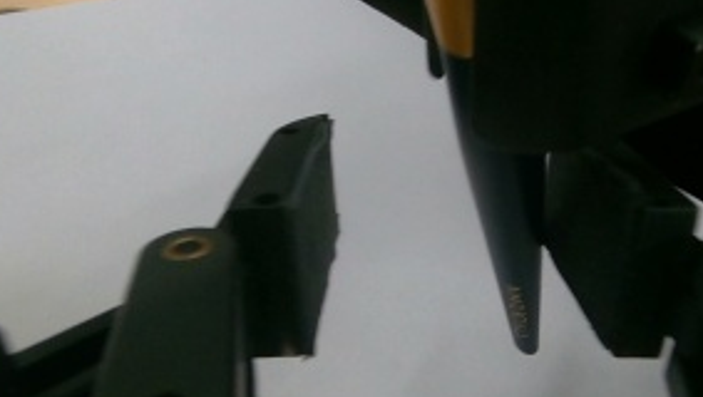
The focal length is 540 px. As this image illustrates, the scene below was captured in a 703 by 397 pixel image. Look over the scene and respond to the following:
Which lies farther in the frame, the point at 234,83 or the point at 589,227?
the point at 234,83

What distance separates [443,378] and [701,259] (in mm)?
167

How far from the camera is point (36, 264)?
221mm

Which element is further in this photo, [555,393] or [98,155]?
[98,155]

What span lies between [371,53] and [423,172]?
14.3cm

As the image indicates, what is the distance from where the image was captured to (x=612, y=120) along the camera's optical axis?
0.068 m

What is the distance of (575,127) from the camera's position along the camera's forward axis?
0.223 feet

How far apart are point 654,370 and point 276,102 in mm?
264

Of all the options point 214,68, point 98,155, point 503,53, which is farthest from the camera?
point 214,68

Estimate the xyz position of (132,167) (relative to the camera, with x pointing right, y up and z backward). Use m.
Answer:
(-0.105, 0.015, -0.272)

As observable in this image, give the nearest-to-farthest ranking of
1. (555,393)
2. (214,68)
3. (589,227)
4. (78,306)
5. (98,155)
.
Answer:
(589,227) → (78,306) → (555,393) → (98,155) → (214,68)

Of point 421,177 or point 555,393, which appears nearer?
point 555,393

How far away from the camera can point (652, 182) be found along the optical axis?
0.082 metres

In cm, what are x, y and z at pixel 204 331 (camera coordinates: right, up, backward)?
(-1.6, -1.5, -6.2)

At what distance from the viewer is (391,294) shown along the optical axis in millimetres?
253

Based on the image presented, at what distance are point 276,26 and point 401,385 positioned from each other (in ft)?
0.986

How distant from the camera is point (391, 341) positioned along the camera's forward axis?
0.768 feet

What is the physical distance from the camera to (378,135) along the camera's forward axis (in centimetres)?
34.8

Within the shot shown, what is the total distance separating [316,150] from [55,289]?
0.530 ft

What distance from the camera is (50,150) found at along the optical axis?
0.268 meters

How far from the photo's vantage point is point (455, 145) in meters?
0.364

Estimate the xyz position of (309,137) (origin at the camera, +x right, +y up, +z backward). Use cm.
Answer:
(-0.8, 1.2, -10.6)
